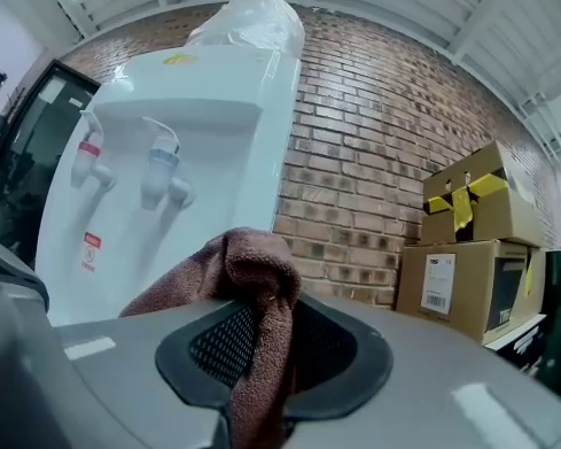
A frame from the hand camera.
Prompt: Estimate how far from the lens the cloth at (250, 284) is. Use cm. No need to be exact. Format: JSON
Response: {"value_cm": 9}

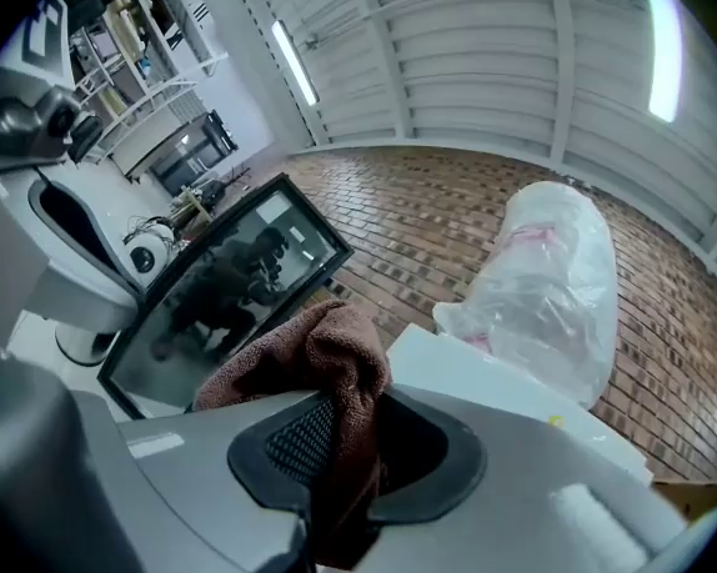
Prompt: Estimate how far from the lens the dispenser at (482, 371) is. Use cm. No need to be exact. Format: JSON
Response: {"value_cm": 12}

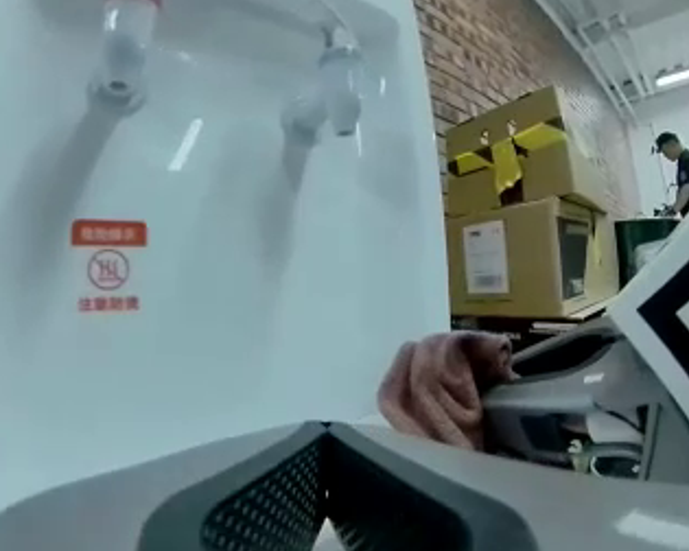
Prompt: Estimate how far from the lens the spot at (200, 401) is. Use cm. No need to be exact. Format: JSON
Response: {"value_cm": 15}

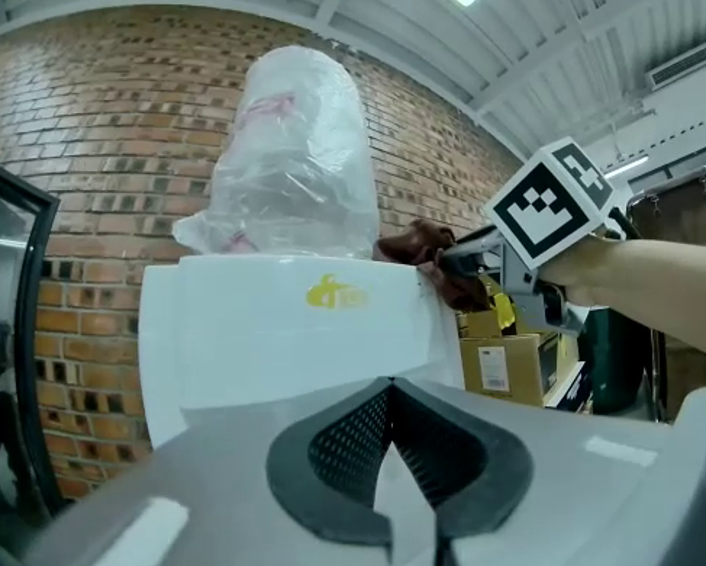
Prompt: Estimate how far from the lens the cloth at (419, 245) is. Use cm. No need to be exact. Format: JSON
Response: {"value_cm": 25}

